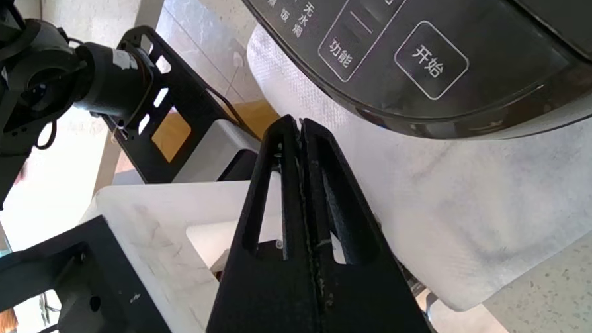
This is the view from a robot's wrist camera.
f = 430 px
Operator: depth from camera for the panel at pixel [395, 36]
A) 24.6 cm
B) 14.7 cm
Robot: B
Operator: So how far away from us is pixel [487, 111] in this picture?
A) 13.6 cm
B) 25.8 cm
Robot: A
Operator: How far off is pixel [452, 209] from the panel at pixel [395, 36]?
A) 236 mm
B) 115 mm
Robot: A
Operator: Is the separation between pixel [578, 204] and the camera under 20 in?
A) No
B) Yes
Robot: B
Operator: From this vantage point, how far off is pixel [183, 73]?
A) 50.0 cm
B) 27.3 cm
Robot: A
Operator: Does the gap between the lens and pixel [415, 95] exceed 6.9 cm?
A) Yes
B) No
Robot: A
